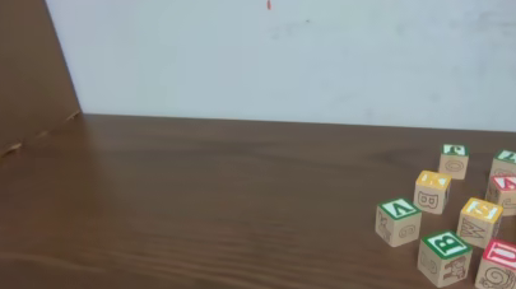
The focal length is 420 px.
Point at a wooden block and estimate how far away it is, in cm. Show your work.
Location: (396, 211)
Edge pixels: (398, 199), (398, 245)
Size in pixels = 245 - 199 = 46 px
Physical size ≈ 4.2 cm
Depth = focal length * physical size / size in pixels = 420 * 4.2 / 46 = 38.3 cm
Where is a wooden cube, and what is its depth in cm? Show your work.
Location: (445, 251)
Edge pixels: (444, 232), (444, 285)
Size in pixels = 285 - 232 = 53 px
Physical size ≈ 4.3 cm
Depth = focal length * physical size / size in pixels = 420 * 4.3 / 53 = 34.1 cm
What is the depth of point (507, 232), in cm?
38.7
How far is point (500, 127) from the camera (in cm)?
57.8
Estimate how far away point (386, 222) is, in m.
0.372
